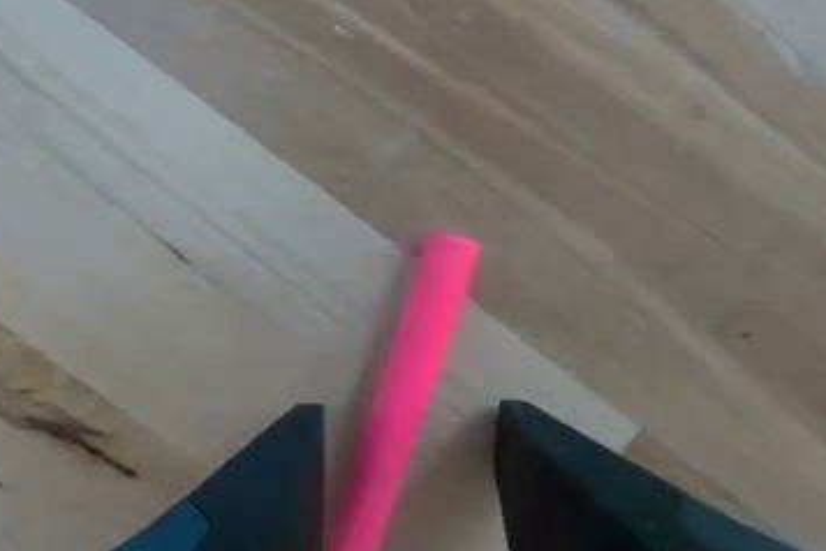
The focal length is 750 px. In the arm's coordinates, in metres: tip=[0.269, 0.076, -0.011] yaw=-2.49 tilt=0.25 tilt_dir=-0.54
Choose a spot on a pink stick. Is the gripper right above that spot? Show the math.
Pink stick: at (394, 408)
Where the gripper would land: (423, 431)
Offset right in the picture ≈ -0.004 m
Offset up in the picture ≈ 0.004 m
Picture right, in the arm's axes = (cos(yaw), sin(yaw)) = (cos(-2.49), sin(-2.49)) = (-0.795, -0.606)
Picture up, in the arm's axes = (-sin(yaw), cos(yaw)) = (0.606, -0.795)
Move = offset right * picture right + offset up * picture up = -0.004 * (-0.795, -0.606) + 0.004 * (0.606, -0.795) = (0.006, -0.001) m
Goal = tip + move = (0.269, 0.076) + (0.006, -0.001) = (0.275, 0.075) m
Length of the move = sqrt(0.006^2 + (-0.001)^2) = 0.006 m
Lined up (within 0.02 m)? 0.006 < 0.02, so yes
